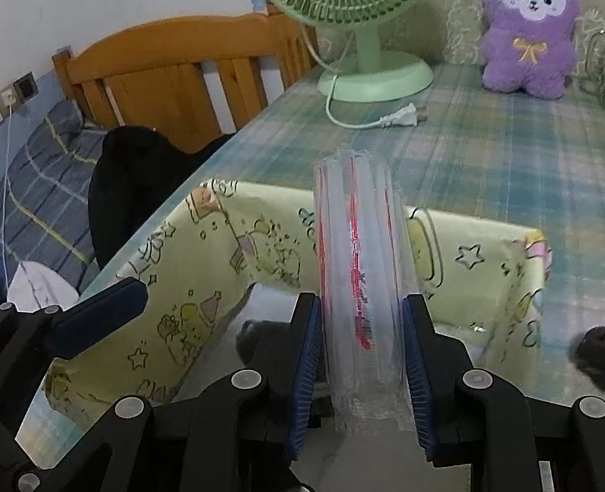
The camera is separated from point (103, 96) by 995 mm.
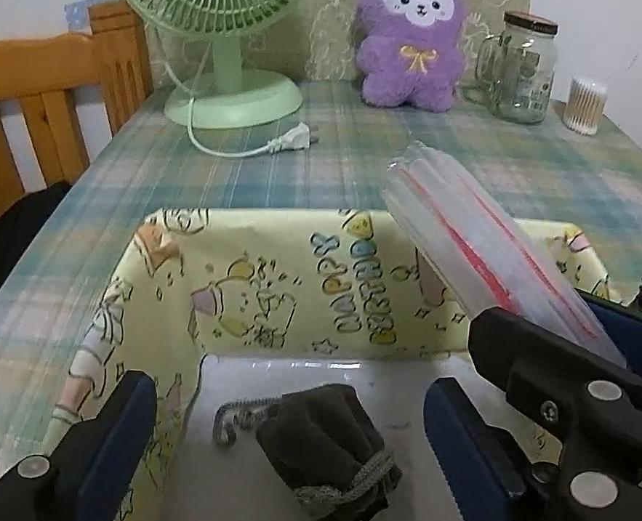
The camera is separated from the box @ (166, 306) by 178 mm.
